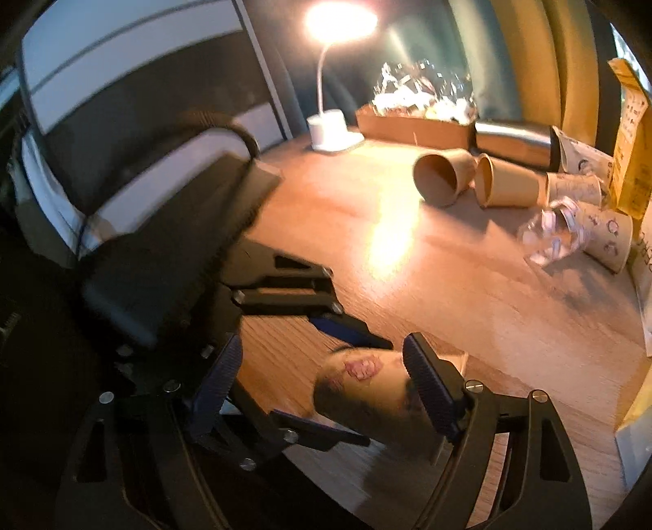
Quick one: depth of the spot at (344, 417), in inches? About 4.3in.
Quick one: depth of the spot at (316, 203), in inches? About 14.4in.
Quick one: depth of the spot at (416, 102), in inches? About 15.2in.
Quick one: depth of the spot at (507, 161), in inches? About 12.7in.
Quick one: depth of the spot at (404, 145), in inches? About 17.0in.
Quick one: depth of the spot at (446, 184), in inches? About 11.3in.
